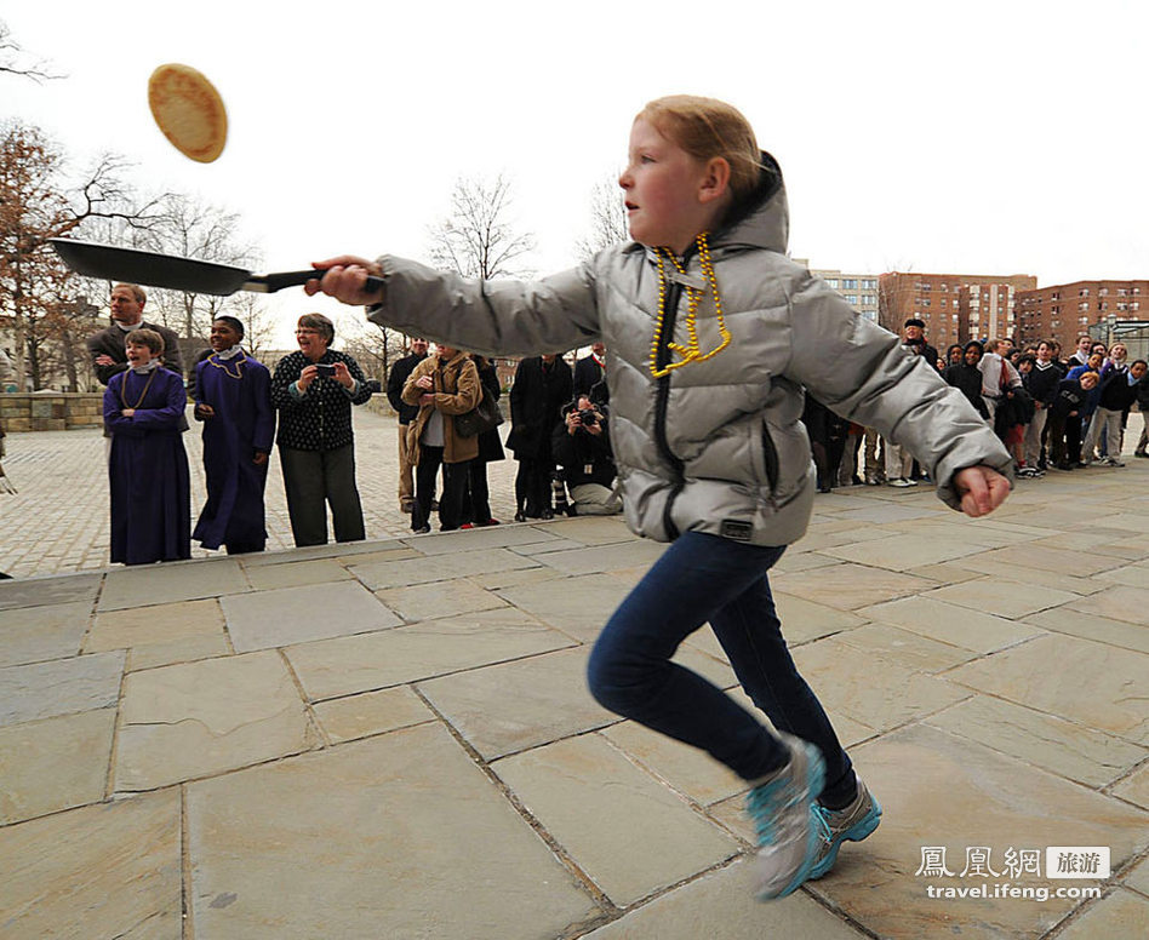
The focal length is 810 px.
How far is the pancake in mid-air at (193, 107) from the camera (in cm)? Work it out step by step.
Edges: (160, 65), (217, 160)
Real size: about 36.4 cm
Apparent size = sqrt((217 - 160)^2 + (160 - 65)^2) = 111 px
Distance = focal length * real size / apparent size = 810 * 36.4 / 111 = 265.6 cm
